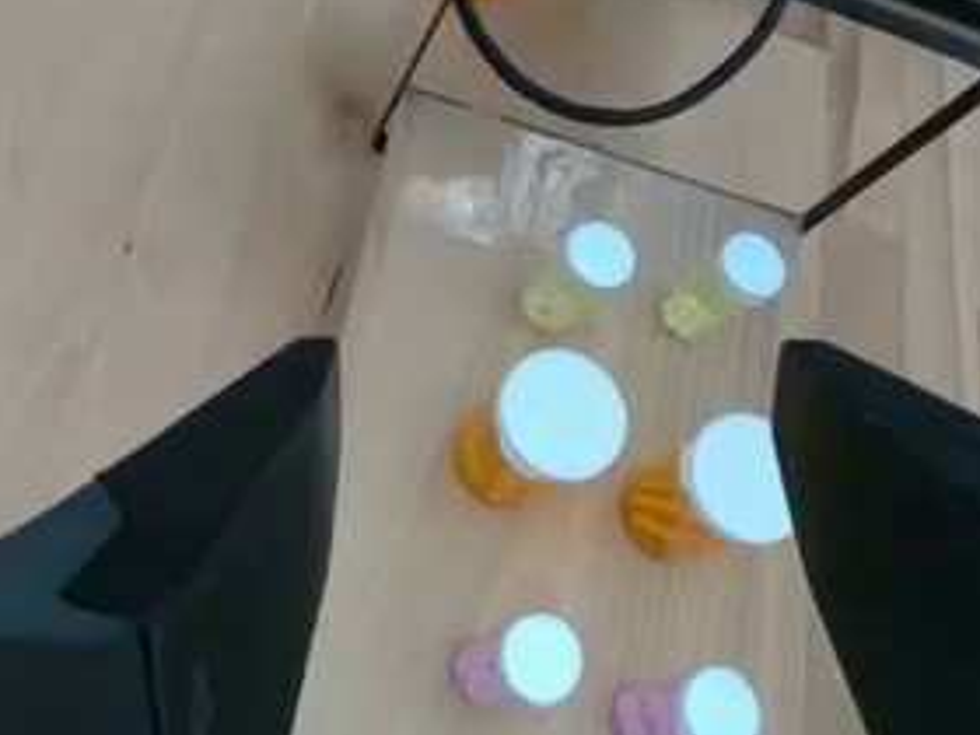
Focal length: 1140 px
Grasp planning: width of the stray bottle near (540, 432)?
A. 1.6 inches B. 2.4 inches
A. 1.6 inches
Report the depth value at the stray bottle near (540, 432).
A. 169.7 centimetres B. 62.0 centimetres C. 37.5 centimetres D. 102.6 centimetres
C. 37.5 centimetres
